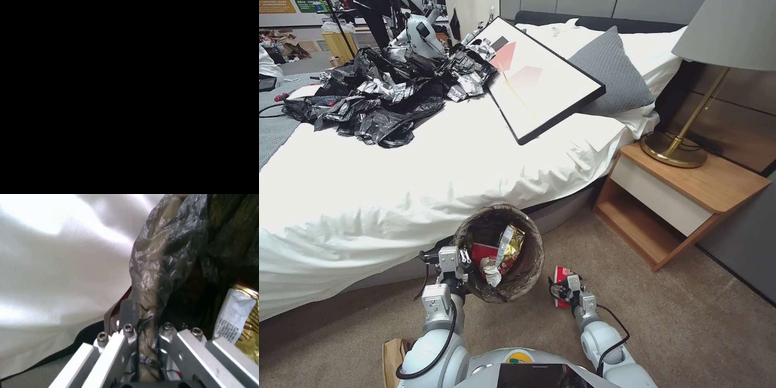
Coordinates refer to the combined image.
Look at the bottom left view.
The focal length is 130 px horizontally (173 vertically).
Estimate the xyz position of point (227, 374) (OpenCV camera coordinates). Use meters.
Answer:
(0.047, 0.030, 0.063)

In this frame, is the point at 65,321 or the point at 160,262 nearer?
the point at 160,262

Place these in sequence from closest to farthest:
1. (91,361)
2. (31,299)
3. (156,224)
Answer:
(91,361) → (156,224) → (31,299)

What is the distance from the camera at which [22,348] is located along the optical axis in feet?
0.68

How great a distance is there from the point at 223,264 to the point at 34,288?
0.825 ft

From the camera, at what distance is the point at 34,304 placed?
0.18 m

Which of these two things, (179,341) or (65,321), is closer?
(179,341)

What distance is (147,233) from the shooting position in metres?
0.12

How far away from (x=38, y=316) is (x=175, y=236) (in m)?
0.20

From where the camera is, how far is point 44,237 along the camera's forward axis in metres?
0.16

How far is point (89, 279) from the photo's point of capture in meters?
0.20

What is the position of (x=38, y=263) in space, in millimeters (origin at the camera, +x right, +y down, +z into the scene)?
(-115, -27, 165)

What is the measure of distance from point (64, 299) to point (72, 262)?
46 millimetres

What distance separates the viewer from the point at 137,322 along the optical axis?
105 millimetres

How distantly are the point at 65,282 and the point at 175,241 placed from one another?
0.507ft

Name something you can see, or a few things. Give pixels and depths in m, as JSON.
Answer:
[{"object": "dark plastic liner", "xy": [162, 255], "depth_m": 0.107}]

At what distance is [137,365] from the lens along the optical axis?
0.328 feet

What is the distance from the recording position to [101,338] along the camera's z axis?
0.10 m
